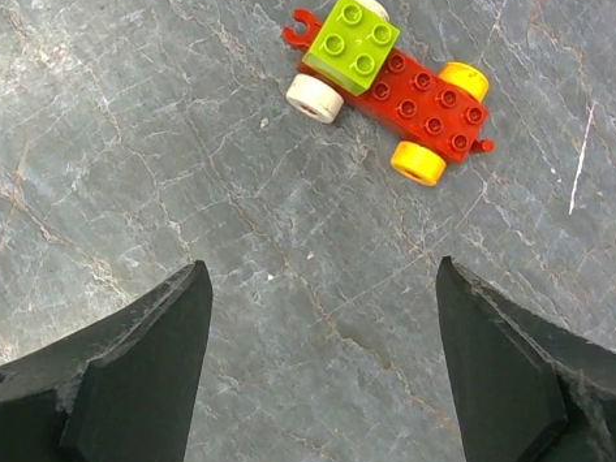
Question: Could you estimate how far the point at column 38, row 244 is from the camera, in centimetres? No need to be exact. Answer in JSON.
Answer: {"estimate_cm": 27}

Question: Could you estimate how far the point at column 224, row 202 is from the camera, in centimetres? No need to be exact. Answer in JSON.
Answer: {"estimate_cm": 29}

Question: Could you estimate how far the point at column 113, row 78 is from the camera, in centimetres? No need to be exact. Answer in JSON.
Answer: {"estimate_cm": 27}

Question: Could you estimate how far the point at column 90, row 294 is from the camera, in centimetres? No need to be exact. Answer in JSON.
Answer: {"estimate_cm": 28}

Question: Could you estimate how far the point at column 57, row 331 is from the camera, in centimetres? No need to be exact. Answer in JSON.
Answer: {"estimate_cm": 28}

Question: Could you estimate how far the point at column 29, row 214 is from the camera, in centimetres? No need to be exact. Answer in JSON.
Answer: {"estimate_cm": 27}

